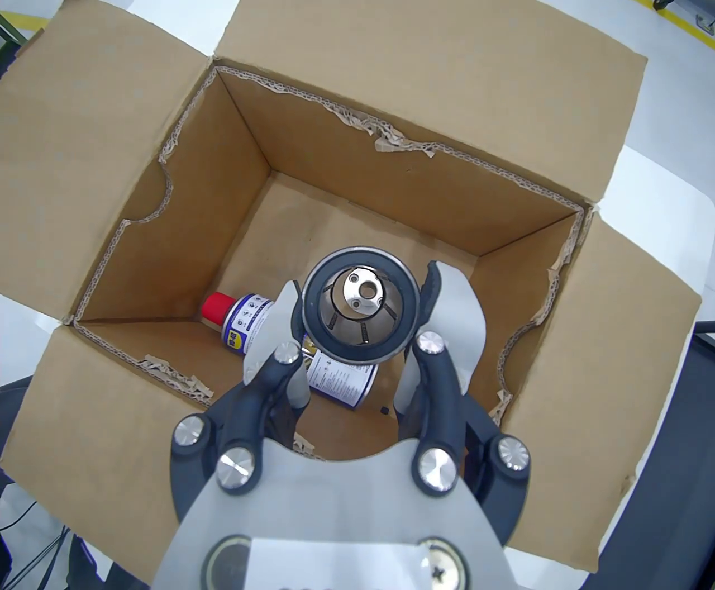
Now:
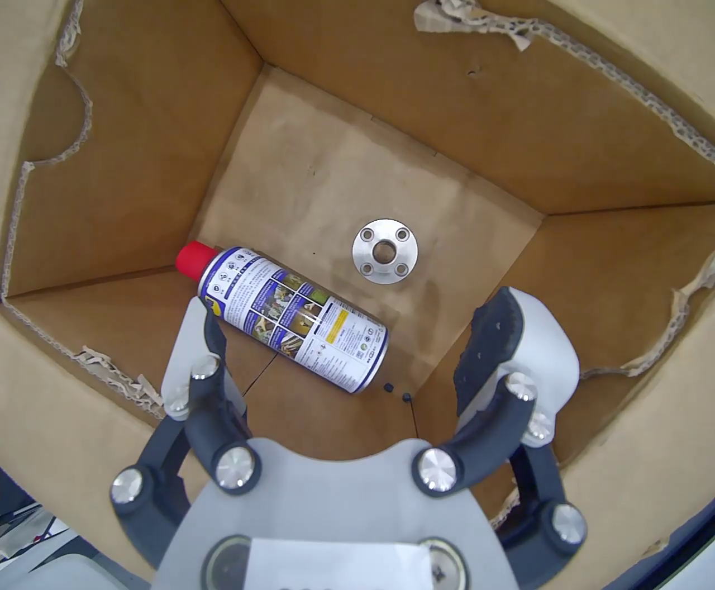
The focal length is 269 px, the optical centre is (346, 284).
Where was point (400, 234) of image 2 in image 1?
[378, 277]
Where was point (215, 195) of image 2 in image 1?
[231, 260]
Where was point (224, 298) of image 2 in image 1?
[246, 330]
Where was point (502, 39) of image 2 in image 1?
[420, 153]
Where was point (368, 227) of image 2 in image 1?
[354, 272]
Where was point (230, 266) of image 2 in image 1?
[251, 305]
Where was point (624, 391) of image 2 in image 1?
[538, 337]
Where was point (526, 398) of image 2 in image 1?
moved
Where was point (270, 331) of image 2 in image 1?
hidden
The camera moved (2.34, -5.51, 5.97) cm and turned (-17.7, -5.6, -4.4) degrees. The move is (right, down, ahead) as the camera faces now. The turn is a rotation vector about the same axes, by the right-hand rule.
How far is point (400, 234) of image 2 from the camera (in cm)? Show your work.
Match in image 1: (378, 277)
Lens distortion: small
Corrected for the turn = (378, 277) rotated by (17.7, 5.6, 4.4) degrees = (412, 193)
Parallax in y = 193 − 234 = -41 px
Pixels from centre = 193 − 284 = -91 px
Depth = (focal length × move down − pixels from centre × move ahead) ÷ parallax = (269 × (-5.51) − (-91) × 5.97) ÷ (-41) = (-1482.19 − (-543.27)) ÷ (-41) = -938.92 ÷ (-41) = 22.9 cm
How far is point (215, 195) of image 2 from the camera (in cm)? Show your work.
Match in image 1: (231, 260)
Lens distortion: small
Corrected for the turn = (231, 260) rotated by (17.7, 5.6, 4.4) degrees = (259, 165)
Parallax in x = 259 − 215 = 44 px
Pixels from centre = 259 − 346 = -87 px
Depth = (focal length × move right − pixels from centre × move ahead) ÷ parallax = (269 × 2.34 − (-87) × 5.97) ÷ 44 = (629.46 − (-519.39)) ÷ 44 = 1148.85 ÷ 44 = 26.1 cm
